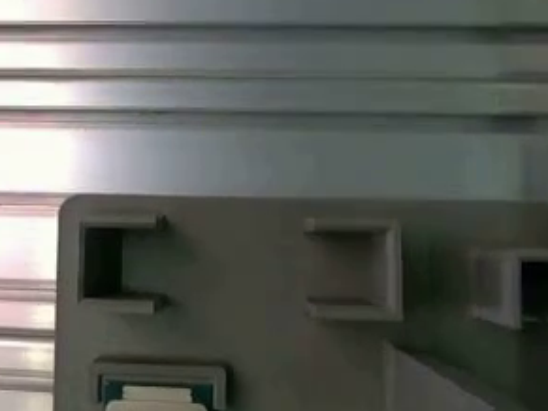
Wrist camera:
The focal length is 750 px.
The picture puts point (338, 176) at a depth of 33.5 cm.
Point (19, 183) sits 32.6 cm from the camera.
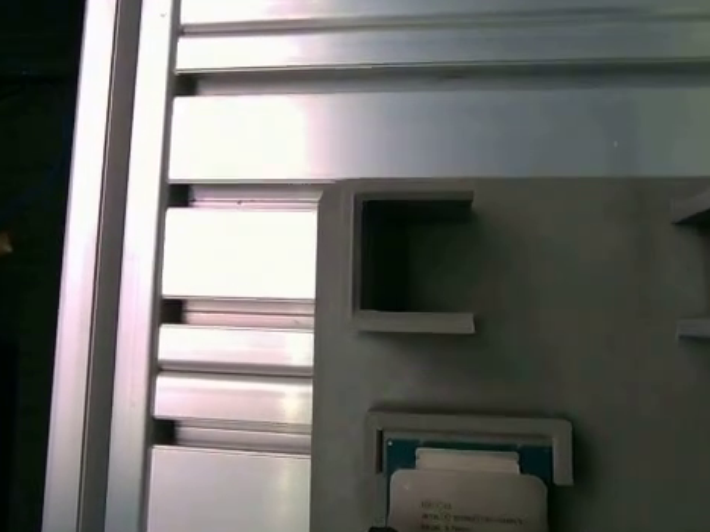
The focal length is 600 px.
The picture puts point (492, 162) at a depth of 19.0 cm.
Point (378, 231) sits 17.5 cm from the camera.
